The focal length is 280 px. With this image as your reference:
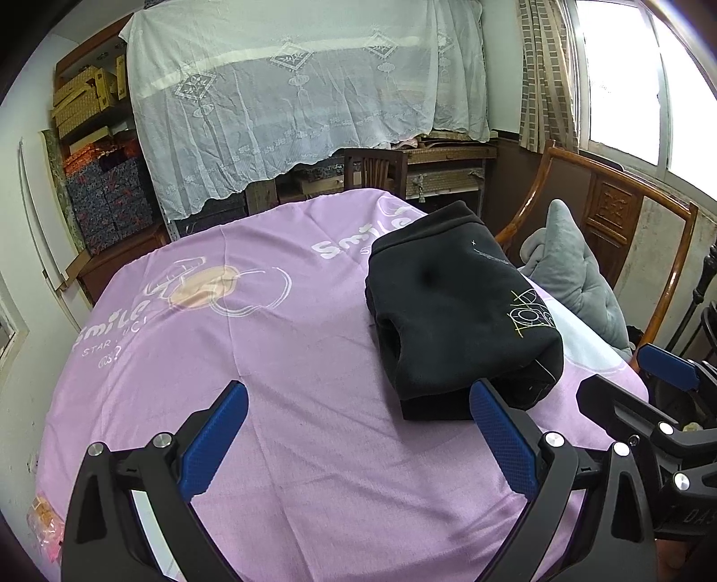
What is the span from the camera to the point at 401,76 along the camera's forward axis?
1.03 meters

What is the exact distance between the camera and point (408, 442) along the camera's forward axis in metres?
0.23

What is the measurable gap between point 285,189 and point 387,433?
138.4 cm

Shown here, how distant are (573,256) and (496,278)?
1.241ft

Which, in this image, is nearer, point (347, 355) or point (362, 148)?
point (347, 355)

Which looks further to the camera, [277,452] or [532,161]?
[532,161]

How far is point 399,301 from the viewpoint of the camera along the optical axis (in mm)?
249

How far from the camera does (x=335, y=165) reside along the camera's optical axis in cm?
127.1

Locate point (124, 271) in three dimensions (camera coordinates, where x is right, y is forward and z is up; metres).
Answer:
(-0.695, 0.588, 0.096)

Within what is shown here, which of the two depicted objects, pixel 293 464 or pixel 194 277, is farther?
pixel 194 277

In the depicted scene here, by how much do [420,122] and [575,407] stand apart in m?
1.45

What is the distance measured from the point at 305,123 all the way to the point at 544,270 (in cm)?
115.4

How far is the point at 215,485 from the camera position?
0.19m

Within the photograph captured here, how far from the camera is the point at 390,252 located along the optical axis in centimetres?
31.6

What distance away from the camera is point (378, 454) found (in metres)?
0.22

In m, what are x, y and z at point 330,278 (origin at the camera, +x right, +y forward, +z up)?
(-0.048, 0.447, 0.041)

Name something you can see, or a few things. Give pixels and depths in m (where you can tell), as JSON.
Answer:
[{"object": "purple cloth-covered table", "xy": [278, 358], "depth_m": 0.319}, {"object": "window", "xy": [628, 76]}, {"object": "black sweatshirt", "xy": [453, 309], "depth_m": 0.236}]

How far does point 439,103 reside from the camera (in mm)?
1145
